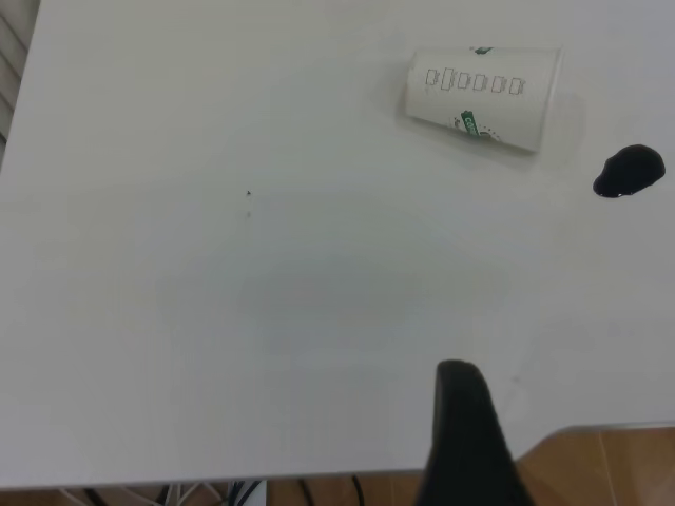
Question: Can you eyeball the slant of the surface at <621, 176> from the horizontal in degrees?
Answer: 1

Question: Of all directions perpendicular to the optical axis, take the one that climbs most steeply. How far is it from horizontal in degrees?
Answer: 27

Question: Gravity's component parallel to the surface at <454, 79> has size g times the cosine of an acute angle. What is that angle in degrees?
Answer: 38

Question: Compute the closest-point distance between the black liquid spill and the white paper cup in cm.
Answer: 5

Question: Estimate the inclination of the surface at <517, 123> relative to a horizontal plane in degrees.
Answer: 83

